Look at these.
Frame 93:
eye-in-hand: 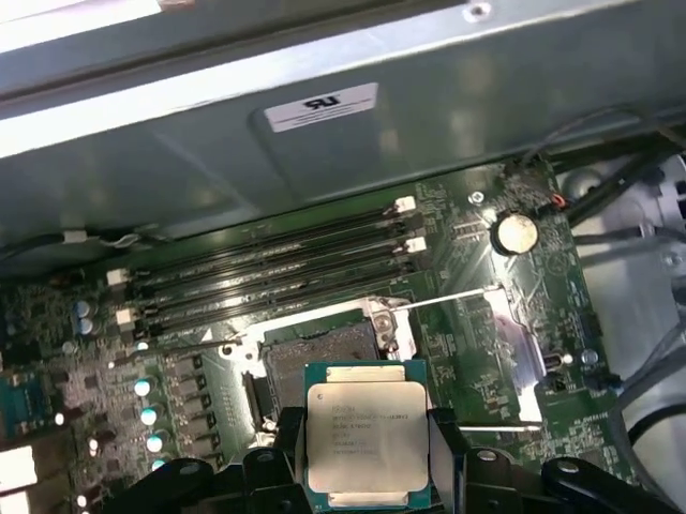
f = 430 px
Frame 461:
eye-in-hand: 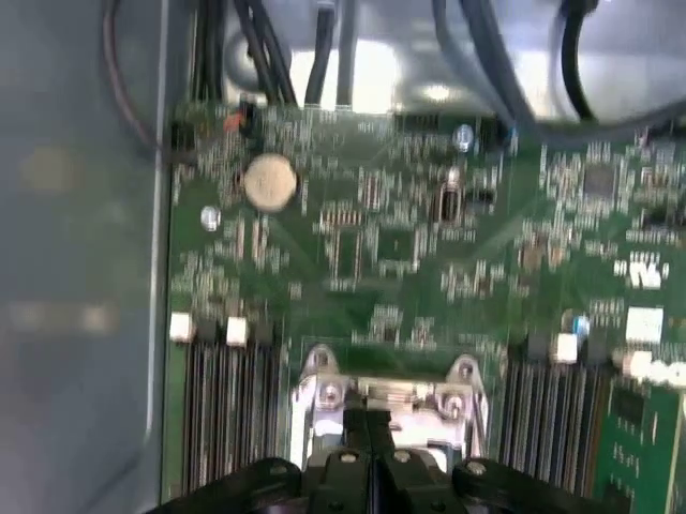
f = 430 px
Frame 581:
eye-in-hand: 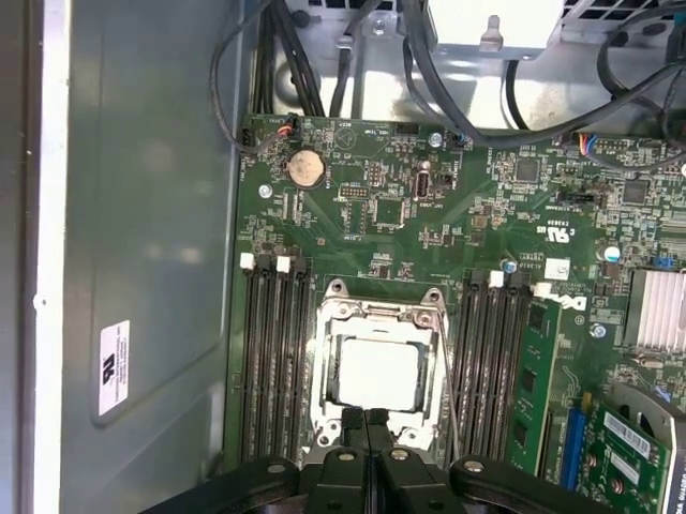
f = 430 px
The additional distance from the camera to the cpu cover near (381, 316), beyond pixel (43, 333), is 0.136 m.
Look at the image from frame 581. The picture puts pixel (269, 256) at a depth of 0.233 m.
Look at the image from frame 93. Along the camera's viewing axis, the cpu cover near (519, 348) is 0.219 m out.
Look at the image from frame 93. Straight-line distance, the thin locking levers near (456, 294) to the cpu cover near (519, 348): 0.042 m.
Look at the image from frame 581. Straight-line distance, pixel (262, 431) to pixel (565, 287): 0.196 m.
